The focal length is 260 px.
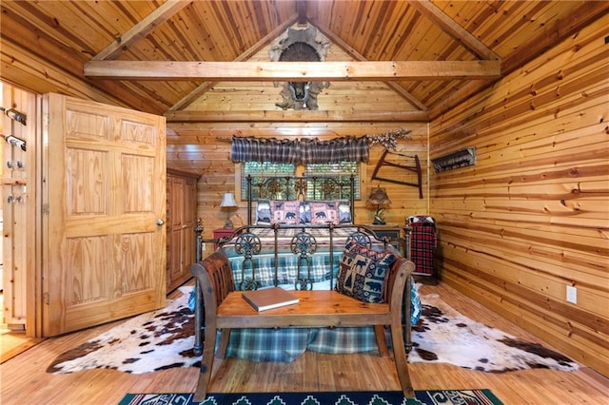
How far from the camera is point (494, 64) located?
2836 millimetres

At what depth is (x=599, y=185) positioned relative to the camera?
1.86m

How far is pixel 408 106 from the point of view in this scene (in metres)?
4.58

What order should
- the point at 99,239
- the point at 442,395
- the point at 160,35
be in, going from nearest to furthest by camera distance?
the point at 442,395, the point at 99,239, the point at 160,35

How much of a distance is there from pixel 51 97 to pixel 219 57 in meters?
2.29

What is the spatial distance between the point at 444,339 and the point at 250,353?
1616 mm

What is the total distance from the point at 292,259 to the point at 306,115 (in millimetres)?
2937

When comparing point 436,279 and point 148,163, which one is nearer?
point 148,163

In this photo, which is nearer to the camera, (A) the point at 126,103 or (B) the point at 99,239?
(B) the point at 99,239

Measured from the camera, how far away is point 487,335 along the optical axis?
91.6 inches

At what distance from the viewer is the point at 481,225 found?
3113mm

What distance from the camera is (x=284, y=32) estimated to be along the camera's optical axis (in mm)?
4344

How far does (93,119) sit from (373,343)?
324 centimetres

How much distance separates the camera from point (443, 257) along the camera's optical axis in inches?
155

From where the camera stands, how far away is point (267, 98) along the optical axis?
14.9 feet

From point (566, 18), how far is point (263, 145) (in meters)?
3.68

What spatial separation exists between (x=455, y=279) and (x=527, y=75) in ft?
8.29

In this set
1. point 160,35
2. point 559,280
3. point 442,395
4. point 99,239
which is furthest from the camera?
point 160,35

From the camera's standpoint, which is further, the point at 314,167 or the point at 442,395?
the point at 314,167

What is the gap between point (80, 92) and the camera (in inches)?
111

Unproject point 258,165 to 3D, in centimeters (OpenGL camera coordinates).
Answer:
(-81, 64, -459)

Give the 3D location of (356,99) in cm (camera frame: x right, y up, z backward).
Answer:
(90, 179, -457)

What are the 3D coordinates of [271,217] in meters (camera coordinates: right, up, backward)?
(-0.51, -0.23, -4.07)
